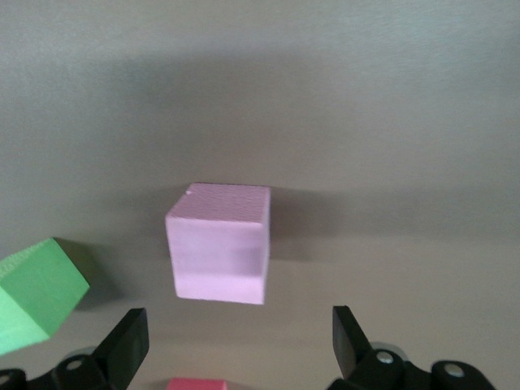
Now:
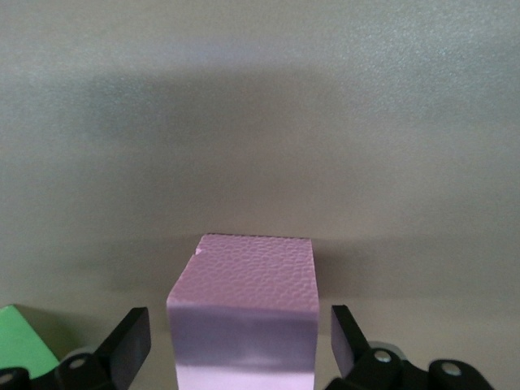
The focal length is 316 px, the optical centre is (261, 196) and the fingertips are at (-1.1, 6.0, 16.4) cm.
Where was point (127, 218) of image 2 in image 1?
[137, 171]
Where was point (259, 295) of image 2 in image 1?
[225, 215]
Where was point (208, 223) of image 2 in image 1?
[196, 175]
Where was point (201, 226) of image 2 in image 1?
[191, 176]
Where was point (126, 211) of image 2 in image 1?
[136, 166]
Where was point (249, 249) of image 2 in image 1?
[224, 191]
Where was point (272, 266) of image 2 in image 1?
[237, 201]
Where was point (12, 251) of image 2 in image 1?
[53, 196]
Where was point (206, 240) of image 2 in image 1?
[194, 186]
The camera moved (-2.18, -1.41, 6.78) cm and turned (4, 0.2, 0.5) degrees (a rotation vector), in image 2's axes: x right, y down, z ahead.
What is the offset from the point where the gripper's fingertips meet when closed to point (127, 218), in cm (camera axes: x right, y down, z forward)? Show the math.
In image 1: (137, 171)
Lens distortion: small
With the camera's turn undone = (137, 171) rotated by (-4, -0.2, -0.5) degrees = (136, 194)
Parallax in y = 194 - 218 = -24 px
Pixels from centre = 194 - 196 = -2 px
Depth = (focal length × move down - pixels from centre × move ahead) / parallax = (316 × (-1.41) - (-2) × 6.78) / (-24) = (-445.56 - (-13.56)) / (-24) = -432 / (-24) = 18.0 cm
Right of the camera = (x - centre x) × depth / focal length = (127 - 261) × 18.0 / 316 = -7.6 cm
Down from the camera = (y - centre y) × depth / focal length = (218 - 196) × 18.0 / 316 = 1.3 cm
From the fingertips = (right, down, depth) - fingertips = (-7.6, 1.3, 18.0) - (-1.1, 6.0, 16.4) = (-6.5, -4.7, 1.6) cm
Between the fingers? no
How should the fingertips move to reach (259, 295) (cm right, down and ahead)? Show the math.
In image 1: (225, 215)
Lens distortion: small
With the camera's turn undone = (225, 215) rotated by (-4, -0.2, -0.5) degrees = (224, 238)
Parallax in y = 238 - 295 = -57 px
Pixels from centre = 238 - 196 = 42 px
Depth = (focal length × move down - pixels from centre × move ahead) / parallax = (316 × (-1.41) - 42 × 6.78) / (-57) = (-445.56 - 284.76) / (-57) = -730.32 / (-57) = 12.8 cm
Right of the camera = (x - centre x) × depth / focal length = (259 - 261) × 12.8 / 316 = -0.1 cm
Down from the camera = (y - centre y) × depth / focal length = (295 - 196) × 12.8 / 316 = 4.0 cm
From the fingertips = (right, down, depth) - fingertips = (-0.1, 4.0, 12.8) - (-1.1, 6.0, 16.4) = (1.0, -2.0, -3.6) cm
Between the fingers? no
